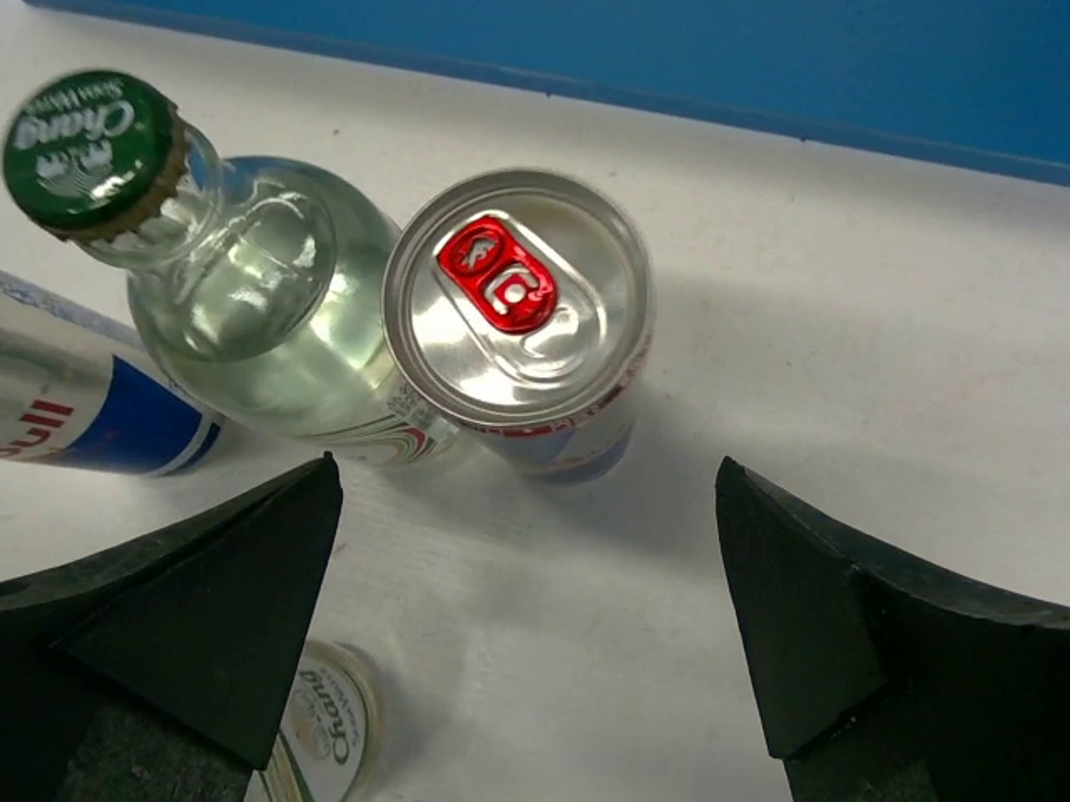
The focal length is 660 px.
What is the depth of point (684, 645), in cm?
23.1
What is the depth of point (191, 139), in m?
0.103
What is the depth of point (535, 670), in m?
0.234
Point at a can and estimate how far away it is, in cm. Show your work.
Position in the image: (519, 293)
Edge pixels: (383, 293), (649, 346)
Span in pixels = √((649 - 383)² + (346 - 293)²) = 271 px
True span ≈ 5.2 cm
Depth = focal length × true span / span in pixels = 660 × 5.2 / 271 = 12.7 cm
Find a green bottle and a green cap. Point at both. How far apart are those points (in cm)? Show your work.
Green bottle: pixel (251, 258), depth ≈ 12.3 cm
Green cap: pixel (94, 146), depth ≈ 9.6 cm
Gap in the image plane ≈ 1.6 cm
Depth gap = 12.3 - 9.6 = 2.7 cm
Total distance = √(gap in the image plane² + depth gap²) = √(1.6² + 2.7²) = 3.1 cm
